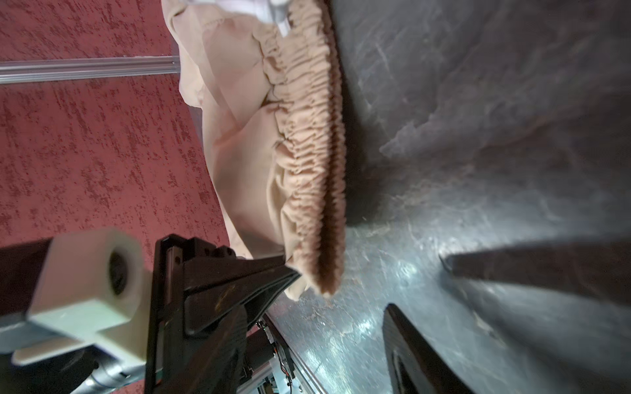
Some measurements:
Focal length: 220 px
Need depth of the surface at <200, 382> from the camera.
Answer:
6.0 cm
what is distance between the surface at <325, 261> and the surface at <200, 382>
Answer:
6.4 cm
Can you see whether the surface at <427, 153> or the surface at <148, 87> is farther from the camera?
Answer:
the surface at <148, 87>
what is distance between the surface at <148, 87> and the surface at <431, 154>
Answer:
89.1 cm
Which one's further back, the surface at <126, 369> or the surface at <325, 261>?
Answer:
the surface at <126, 369>
